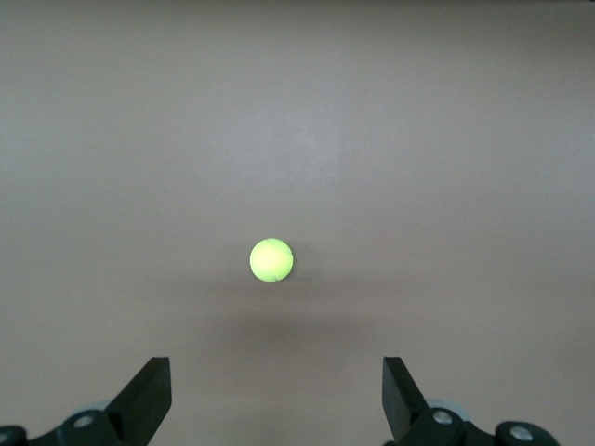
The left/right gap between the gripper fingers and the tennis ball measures 3 centimeters left.
